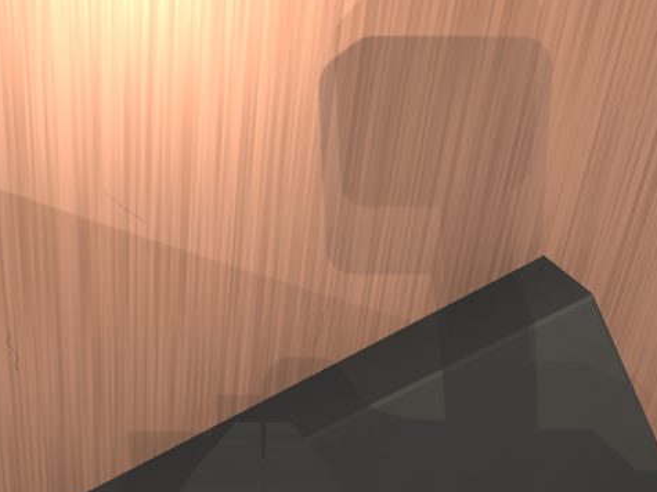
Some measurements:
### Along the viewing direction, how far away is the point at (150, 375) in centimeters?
14.0

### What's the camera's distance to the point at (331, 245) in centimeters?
13.3

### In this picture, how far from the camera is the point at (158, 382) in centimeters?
14.0

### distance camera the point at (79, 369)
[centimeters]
13.7

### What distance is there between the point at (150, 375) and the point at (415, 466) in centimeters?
6.6

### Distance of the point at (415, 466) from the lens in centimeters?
12.9

